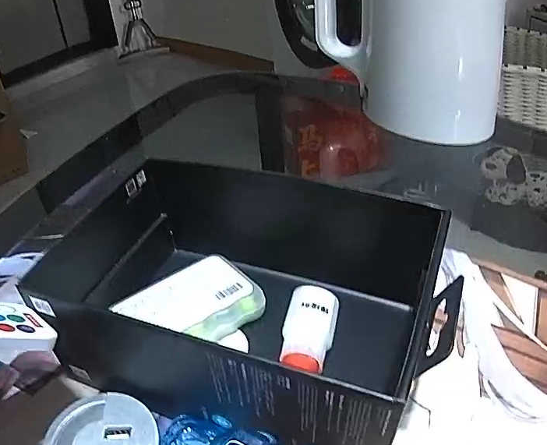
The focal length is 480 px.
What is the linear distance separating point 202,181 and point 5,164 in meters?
1.387

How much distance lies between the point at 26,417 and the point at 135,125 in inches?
15.63

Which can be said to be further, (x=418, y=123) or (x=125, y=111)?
(x=125, y=111)

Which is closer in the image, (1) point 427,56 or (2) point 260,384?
(2) point 260,384

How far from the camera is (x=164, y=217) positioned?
0.994 ft

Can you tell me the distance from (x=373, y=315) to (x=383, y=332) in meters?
0.013

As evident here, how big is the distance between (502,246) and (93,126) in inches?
65.91

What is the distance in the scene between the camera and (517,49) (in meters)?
1.034

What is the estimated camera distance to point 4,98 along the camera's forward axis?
1.453 m

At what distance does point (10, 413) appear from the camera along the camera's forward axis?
0.723 ft

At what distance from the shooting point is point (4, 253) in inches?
13.72

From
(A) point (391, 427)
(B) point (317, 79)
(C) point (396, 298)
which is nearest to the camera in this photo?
(A) point (391, 427)

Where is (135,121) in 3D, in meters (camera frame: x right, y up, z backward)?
(-0.159, 0.126, -0.551)

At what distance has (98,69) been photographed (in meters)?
2.354

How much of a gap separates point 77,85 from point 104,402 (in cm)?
231.3

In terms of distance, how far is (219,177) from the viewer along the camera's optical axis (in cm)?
27.0

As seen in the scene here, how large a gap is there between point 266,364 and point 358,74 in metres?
0.419

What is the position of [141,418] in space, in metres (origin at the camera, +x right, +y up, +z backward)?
(-0.060, -0.088, -0.199)

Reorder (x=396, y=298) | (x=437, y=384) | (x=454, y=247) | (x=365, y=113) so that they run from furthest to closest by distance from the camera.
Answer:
(x=365, y=113) > (x=454, y=247) > (x=396, y=298) > (x=437, y=384)

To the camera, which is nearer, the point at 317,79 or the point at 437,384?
the point at 437,384

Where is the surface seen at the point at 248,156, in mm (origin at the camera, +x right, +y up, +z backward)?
(-22, 63, -446)

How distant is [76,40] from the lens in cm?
230.3

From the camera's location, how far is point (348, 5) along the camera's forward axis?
117.6cm
